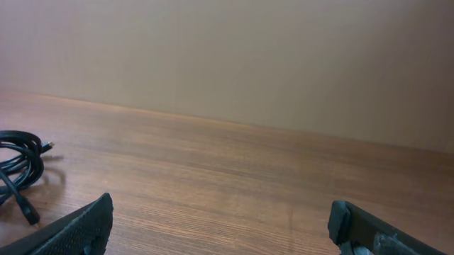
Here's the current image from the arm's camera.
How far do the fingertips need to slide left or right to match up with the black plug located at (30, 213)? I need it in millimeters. 242 left
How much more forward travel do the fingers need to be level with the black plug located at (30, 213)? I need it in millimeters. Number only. 139
